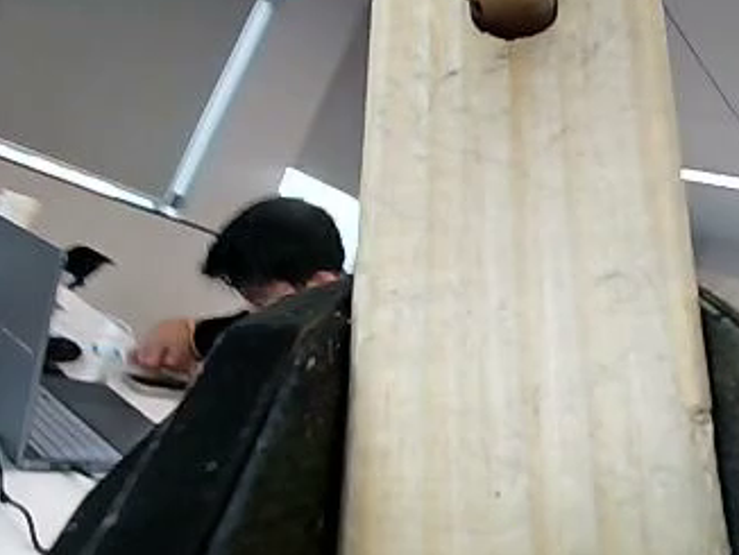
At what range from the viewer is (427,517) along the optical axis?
73mm

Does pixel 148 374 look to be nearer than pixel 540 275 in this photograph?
No

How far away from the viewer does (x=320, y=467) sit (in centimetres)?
7.4

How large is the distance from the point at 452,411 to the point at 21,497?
2.604 ft

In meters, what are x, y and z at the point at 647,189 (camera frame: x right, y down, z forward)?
(0.033, -0.010, 0.076)

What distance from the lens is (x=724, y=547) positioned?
0.209 feet

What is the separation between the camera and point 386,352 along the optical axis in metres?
0.080

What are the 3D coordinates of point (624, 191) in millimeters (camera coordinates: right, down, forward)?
(30, -10, 77)

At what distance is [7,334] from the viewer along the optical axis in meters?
0.880

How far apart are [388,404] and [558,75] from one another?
0.148 ft

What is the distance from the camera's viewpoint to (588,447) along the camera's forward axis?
0.071m

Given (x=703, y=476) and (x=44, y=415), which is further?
(x=44, y=415)

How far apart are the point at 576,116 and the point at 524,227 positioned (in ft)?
0.051

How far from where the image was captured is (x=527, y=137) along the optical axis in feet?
0.269

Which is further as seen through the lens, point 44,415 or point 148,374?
point 148,374

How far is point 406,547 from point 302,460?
0.58 inches

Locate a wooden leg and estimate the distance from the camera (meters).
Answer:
(520, 227), 0.080 meters

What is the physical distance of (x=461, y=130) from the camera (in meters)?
0.085
